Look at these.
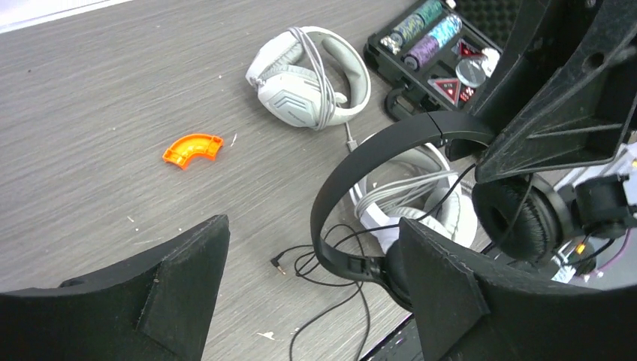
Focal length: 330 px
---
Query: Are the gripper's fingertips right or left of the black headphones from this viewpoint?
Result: Left
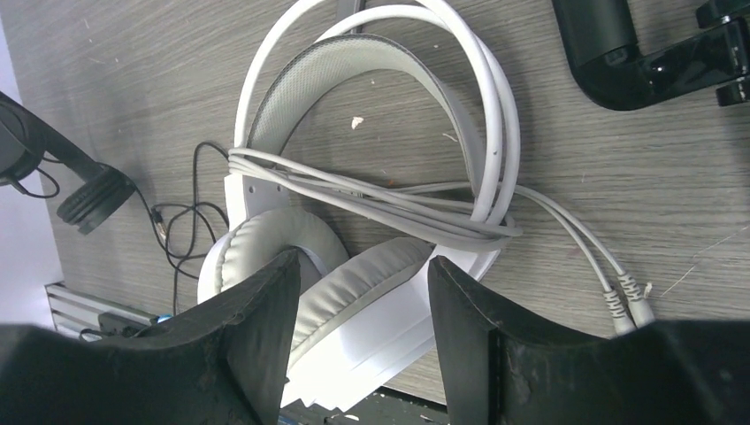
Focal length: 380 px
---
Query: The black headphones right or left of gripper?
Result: Left
